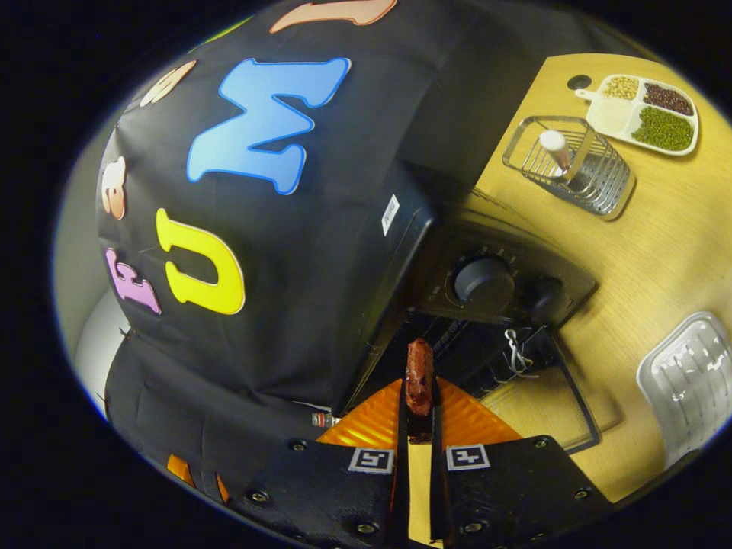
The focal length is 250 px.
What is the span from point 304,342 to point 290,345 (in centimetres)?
4.9

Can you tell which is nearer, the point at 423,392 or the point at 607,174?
the point at 423,392

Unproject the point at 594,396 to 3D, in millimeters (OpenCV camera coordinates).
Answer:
(197, 128, 118)

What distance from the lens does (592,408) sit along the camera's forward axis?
0.374ft

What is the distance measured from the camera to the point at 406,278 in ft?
0.423

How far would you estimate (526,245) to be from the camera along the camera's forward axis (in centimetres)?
11.9

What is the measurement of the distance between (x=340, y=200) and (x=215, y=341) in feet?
2.112

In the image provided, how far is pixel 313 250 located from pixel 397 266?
40.7 centimetres

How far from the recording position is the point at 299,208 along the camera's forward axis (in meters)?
0.467

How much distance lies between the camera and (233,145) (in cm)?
37.6

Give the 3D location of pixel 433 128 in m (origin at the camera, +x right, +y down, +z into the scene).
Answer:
(0.103, -0.294, 0.347)

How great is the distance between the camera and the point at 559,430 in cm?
13.7

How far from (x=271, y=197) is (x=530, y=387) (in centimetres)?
56.2

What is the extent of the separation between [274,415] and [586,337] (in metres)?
1.014

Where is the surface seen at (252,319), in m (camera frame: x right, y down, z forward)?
(-0.318, 0.134, 0.615)

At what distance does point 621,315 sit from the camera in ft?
0.387

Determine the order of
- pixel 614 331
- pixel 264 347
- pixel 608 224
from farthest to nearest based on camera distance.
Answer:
pixel 264 347, pixel 608 224, pixel 614 331

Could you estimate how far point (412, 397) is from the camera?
0.316ft

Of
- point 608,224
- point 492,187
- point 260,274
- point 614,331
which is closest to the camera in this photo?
point 614,331

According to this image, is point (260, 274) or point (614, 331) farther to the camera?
point (260, 274)

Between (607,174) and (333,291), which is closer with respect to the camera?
(607,174)

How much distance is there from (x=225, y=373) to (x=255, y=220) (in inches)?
26.87

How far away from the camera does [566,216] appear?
0.203 metres
